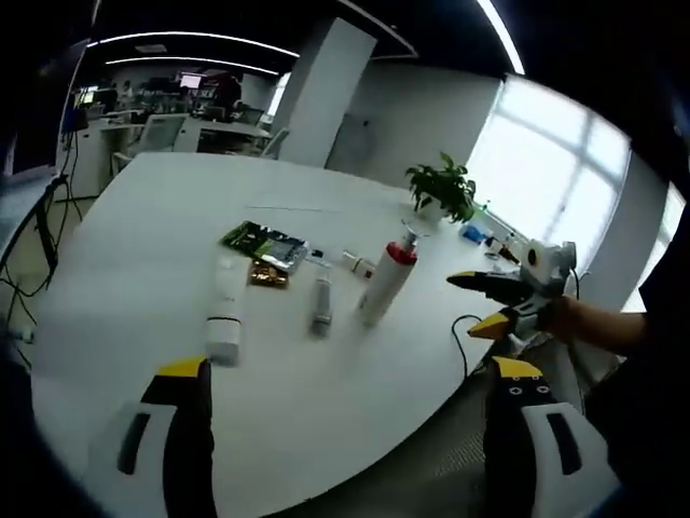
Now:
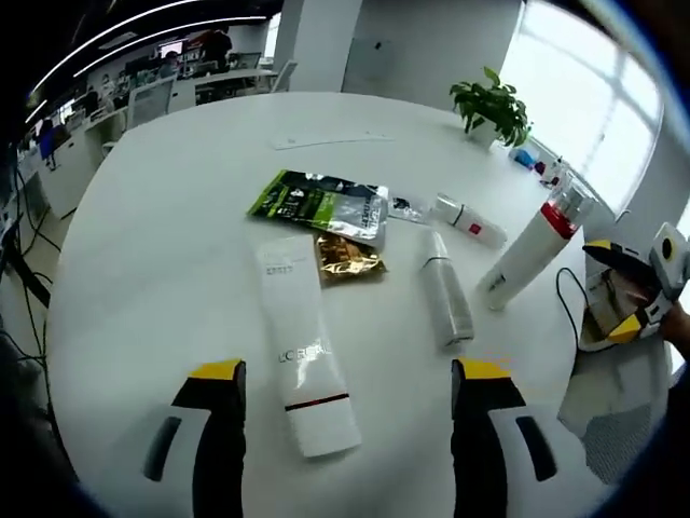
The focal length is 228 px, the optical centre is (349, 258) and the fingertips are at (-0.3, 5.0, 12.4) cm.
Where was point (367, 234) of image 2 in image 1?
[284, 265]
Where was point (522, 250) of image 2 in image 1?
[376, 277]
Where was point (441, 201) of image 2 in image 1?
[346, 255]
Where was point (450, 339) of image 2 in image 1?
[313, 322]
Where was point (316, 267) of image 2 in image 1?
[247, 273]
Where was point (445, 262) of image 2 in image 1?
[324, 283]
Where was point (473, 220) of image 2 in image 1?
[367, 268]
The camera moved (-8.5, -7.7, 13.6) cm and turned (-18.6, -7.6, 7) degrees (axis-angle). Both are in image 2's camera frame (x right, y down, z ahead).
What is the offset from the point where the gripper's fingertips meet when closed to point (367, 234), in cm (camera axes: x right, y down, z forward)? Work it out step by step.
Match in image 1: (284, 265)
Lens distortion: small
Corrected for the turn = (284, 265) rotated by (18.6, 7.6, -7) degrees = (311, 196)
Shift in x = 311 − 367 = -56 px
Pixels from centre = 311 − 349 = -38 px
Depth = (focal length × move right − pixels from centre × move ahead) / shift = (228 × (-8.5) − (-38) × 13.6) / (-56) = (-1938 − (-516.8)) / (-56) = -1421.2 / (-56) = 25.4 cm
Right of the camera = (x − centre x) × depth / focal length = (367 − 349) × 25.4 / 228 = 2.0 cm
Down from the camera = (y − centre y) × depth / focal length = (234 − 258) × 25.4 / 228 = -2.7 cm
Offset = (right, down, depth) − fingertips = (2.0, -2.7, 25.4) − (-0.3, 5.0, 12.4) = (2.3, -7.7, 13.0) cm
Between the fingers? no
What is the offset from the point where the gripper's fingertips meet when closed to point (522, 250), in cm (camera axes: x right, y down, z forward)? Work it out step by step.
Match in image 1: (376, 277)
Lens distortion: too large to triangulate
Depth ≈ 16.8 cm
Right of the camera ≈ 16.2 cm
Down from the camera ≈ -0.7 cm
Offset = (right, down, depth) − fingertips = (16.2, -0.7, 16.8) − (-0.3, 5.0, 12.4) = (16.5, -5.7, 4.4) cm
Between the fingers? no
